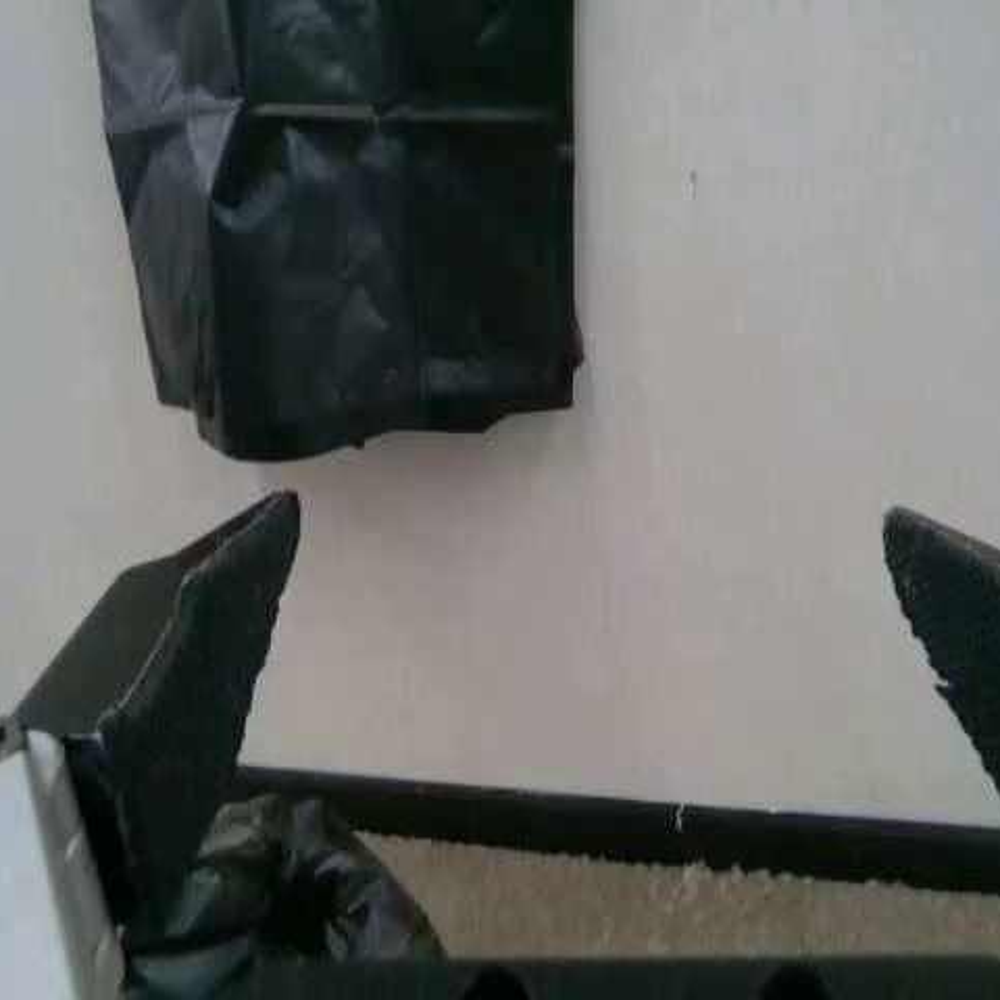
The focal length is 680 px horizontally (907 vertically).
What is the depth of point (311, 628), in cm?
59.3
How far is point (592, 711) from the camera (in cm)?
57.3
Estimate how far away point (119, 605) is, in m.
0.088
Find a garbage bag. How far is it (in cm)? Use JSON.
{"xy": [344, 171], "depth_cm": 36.9}
